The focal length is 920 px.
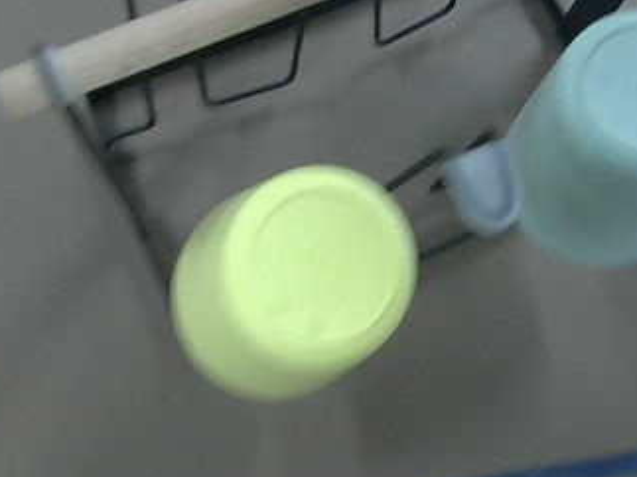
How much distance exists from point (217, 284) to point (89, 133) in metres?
0.187

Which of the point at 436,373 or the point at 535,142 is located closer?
the point at 535,142

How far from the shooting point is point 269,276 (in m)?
0.263

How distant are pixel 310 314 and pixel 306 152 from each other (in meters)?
0.184

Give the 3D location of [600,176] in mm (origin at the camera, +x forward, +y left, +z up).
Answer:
(301, -93, 21)

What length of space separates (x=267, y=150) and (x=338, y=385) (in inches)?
4.46

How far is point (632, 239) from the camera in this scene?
33.8cm

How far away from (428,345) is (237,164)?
12.2cm

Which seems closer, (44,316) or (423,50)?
(44,316)

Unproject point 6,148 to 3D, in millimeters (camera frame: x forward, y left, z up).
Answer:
(429, 146, 42)

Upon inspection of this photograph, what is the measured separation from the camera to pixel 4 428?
0.405 m

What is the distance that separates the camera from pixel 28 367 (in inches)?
16.18

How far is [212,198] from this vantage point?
0.427 metres

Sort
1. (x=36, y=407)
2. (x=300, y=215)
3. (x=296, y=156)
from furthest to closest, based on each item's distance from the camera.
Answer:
(x=296, y=156), (x=36, y=407), (x=300, y=215)

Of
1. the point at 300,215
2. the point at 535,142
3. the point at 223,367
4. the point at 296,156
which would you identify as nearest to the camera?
the point at 300,215

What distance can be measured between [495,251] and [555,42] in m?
0.112

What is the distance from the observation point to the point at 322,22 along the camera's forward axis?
0.450 meters

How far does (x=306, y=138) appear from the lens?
0.436 meters

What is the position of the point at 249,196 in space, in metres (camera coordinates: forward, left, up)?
(0.269, 0.020, 0.013)

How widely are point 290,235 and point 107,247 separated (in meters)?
0.181

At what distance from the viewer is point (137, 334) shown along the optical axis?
415 millimetres

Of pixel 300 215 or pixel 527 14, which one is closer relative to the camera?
pixel 300 215

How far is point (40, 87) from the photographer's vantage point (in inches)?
9.81
